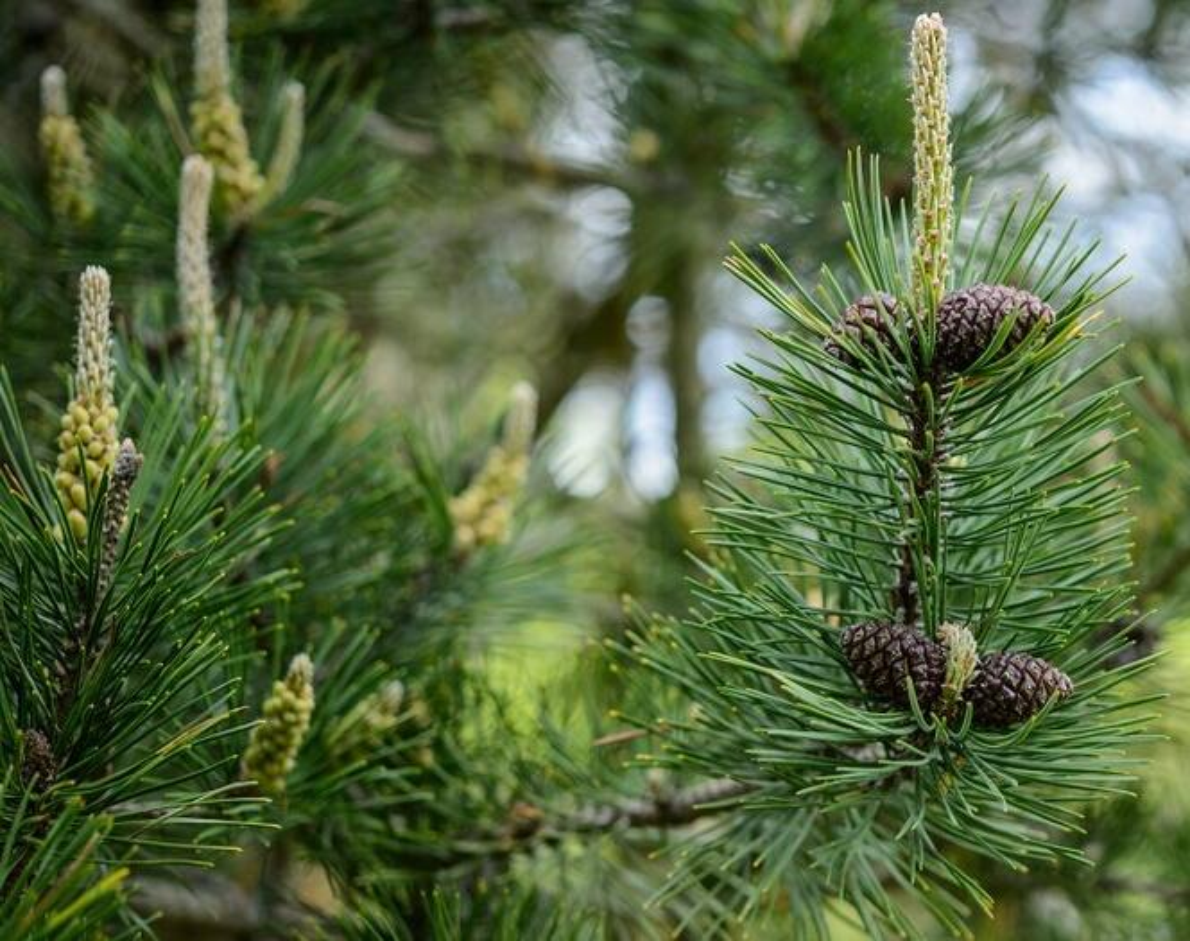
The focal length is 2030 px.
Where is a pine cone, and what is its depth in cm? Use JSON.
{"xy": [984, 321], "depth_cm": 60.1}
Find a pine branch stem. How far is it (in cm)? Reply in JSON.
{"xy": [920, 500], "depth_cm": 64.0}
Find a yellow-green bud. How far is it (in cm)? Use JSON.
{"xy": [929, 164], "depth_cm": 59.4}
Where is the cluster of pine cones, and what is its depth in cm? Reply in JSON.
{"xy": [927, 673], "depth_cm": 61.9}
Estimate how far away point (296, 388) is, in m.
0.796
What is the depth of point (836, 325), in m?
0.616
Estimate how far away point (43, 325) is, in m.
0.929
